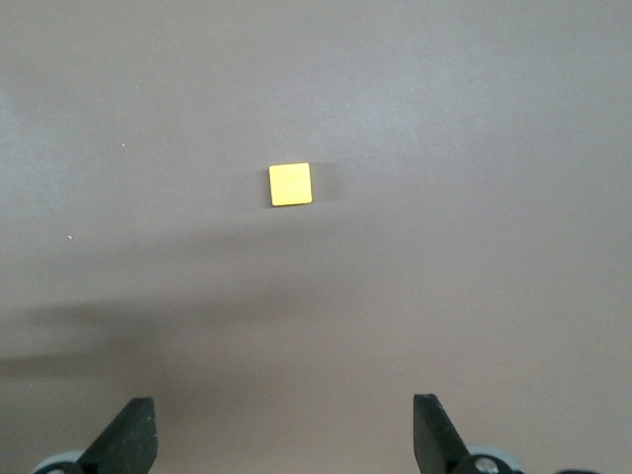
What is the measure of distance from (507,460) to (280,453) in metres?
0.345

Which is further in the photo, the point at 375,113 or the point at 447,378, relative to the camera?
the point at 447,378

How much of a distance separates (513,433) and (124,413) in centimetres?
66.3

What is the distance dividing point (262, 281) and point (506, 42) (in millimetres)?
452

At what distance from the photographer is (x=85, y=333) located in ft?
2.077

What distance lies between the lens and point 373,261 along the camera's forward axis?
613 millimetres

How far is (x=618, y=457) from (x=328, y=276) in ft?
1.719

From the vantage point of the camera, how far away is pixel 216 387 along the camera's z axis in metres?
0.644

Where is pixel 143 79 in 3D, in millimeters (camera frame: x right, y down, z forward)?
(-227, -207, 577)

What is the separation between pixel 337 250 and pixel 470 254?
185 millimetres

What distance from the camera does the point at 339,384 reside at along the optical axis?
2.107 ft

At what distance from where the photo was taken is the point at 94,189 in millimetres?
601

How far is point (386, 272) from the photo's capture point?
61.5cm

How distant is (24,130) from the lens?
1.930ft

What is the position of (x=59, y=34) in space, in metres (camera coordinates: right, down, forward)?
(-0.334, -0.264, 0.569)

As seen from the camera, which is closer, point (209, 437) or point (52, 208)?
point (52, 208)

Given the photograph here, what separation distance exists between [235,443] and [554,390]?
482 mm

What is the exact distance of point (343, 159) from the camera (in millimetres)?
591

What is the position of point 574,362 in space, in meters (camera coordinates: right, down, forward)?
(0.377, 0.183, 0.633)

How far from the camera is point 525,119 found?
580 mm
